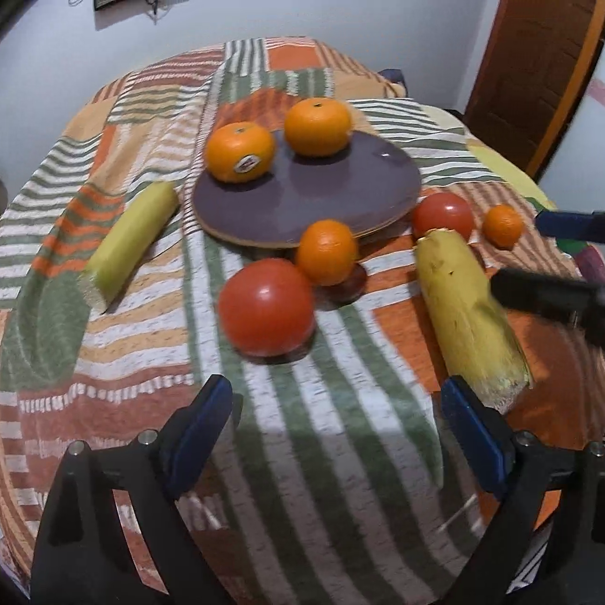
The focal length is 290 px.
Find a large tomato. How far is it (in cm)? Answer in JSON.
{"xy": [265, 307], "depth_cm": 12.1}
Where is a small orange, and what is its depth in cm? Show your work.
Position in the image: (327, 251)
Edges: (306, 230), (350, 277)
Size in the image = √((350 − 306)² + (277 − 230)²) = 64 px
Actual size ≈ 3.3 cm
Depth = focal length × actual size / size in the image = 290 × 3.3 / 64 = 15.0 cm
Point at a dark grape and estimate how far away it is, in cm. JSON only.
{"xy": [351, 288], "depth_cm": 16.3}
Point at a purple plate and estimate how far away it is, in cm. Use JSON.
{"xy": [337, 200], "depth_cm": 22.0}
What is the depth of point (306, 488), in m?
0.098
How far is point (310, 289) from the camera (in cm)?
13.4
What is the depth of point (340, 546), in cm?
8.3
